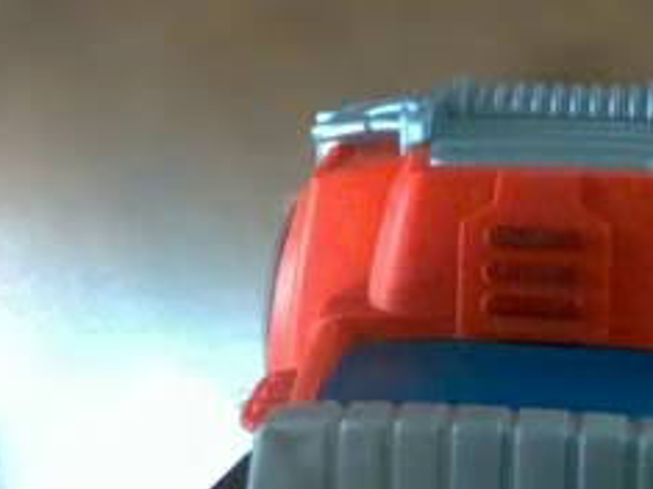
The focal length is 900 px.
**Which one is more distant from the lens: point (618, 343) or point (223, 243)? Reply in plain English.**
Point (223, 243) is farther.

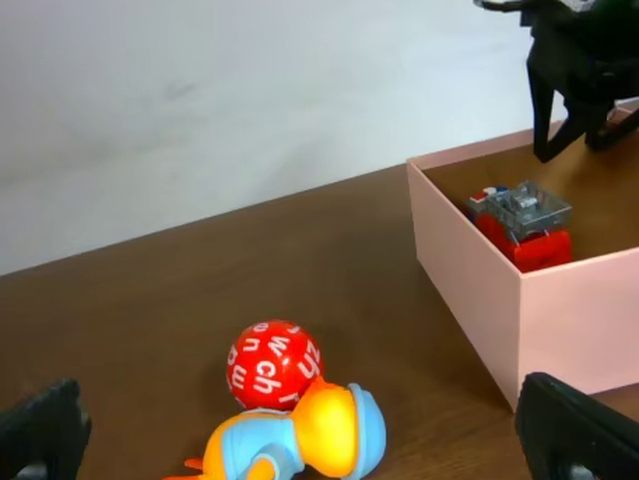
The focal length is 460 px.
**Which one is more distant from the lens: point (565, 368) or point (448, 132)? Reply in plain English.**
Point (448, 132) is farther.

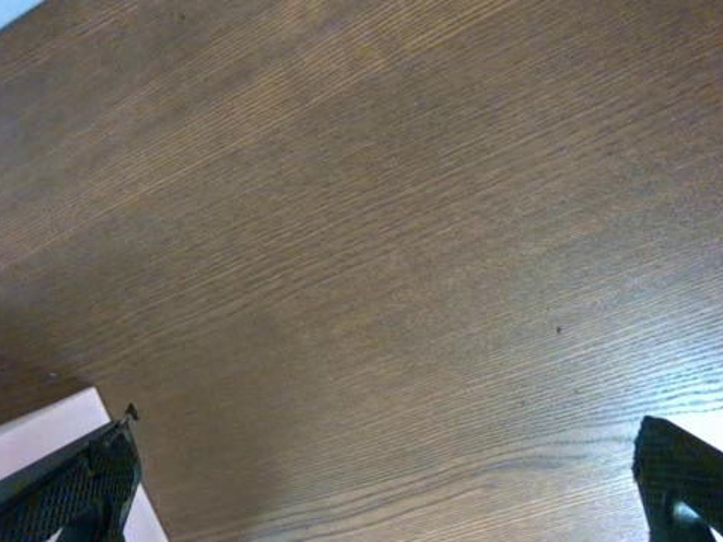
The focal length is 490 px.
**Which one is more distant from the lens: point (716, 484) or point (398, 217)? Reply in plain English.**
Point (398, 217) is farther.

